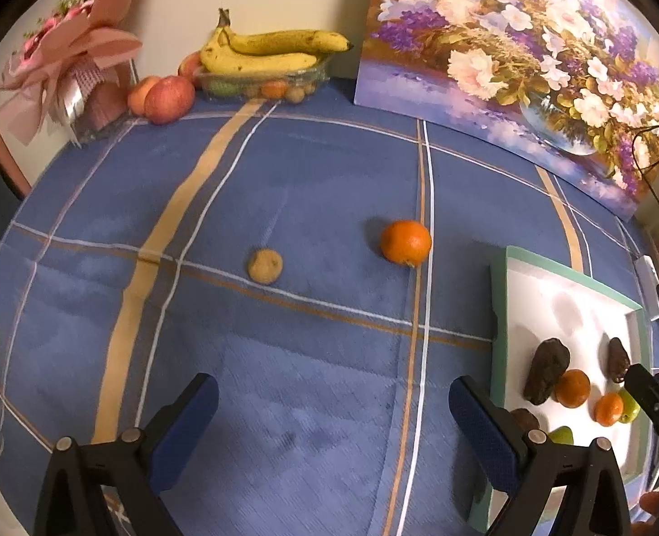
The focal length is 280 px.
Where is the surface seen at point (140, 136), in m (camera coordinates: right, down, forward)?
(-0.268, -0.196, 0.299)

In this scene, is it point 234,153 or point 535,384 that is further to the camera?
point 234,153

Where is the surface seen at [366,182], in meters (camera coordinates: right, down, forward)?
(0.036, -0.083, 0.258)

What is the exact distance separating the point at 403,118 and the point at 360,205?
18.7 cm

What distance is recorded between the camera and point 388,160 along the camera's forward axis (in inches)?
10.92

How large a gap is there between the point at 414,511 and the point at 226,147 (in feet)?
1.247

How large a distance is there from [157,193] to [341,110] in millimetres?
247

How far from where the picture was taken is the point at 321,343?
18.5 cm

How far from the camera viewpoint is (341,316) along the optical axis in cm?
19.5

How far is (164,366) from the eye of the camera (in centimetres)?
16.7

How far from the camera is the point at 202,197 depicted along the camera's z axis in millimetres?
239

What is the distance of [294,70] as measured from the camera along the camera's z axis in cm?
29.2

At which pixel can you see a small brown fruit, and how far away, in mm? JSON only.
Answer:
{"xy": [264, 266], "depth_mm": 192}

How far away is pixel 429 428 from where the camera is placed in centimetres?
16.0

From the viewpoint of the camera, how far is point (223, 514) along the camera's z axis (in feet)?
0.394

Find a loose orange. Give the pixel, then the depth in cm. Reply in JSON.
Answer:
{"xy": [406, 243], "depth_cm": 19.5}

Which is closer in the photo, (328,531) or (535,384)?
(328,531)

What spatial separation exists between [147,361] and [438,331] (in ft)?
0.731
